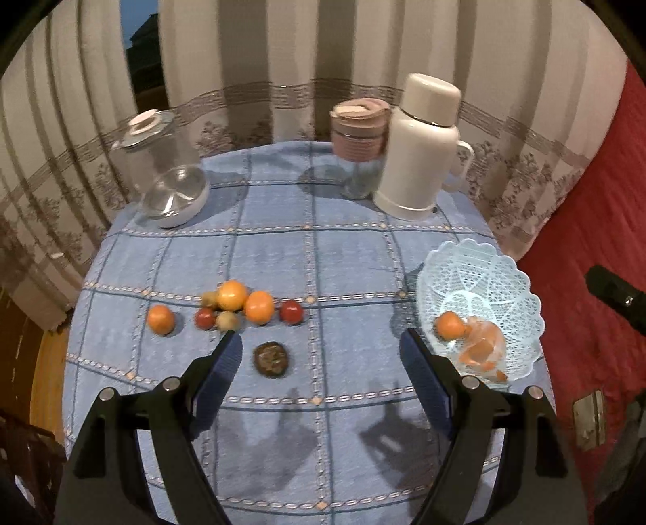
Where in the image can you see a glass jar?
(162,169)

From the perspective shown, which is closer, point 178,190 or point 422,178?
point 422,178

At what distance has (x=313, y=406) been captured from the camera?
24.5 cm

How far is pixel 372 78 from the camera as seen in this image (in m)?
0.378

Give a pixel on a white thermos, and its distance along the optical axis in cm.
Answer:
(419,150), 31.4 cm

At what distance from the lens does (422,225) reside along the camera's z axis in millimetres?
411

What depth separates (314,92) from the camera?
442 millimetres

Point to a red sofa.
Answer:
[596, 226]

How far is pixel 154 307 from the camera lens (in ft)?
0.884

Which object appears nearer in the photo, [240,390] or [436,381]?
[436,381]

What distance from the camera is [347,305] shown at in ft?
1.049

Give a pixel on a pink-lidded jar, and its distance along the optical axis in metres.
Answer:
(358, 141), 0.334 metres

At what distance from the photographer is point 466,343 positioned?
249 millimetres

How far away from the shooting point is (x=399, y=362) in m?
0.275

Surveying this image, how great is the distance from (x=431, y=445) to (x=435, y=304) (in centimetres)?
18.8

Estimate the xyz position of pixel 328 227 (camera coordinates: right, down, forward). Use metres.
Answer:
(0.012, -0.061, 0.396)

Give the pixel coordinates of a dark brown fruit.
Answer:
(271, 359)

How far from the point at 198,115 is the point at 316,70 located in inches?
10.65

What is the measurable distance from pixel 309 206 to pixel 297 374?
0.279 meters

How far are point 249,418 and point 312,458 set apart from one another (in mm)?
83

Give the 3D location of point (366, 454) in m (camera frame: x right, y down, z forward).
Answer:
(0.049, 0.205, 0.211)

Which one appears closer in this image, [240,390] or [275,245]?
[240,390]

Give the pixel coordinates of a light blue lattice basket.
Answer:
(504, 283)
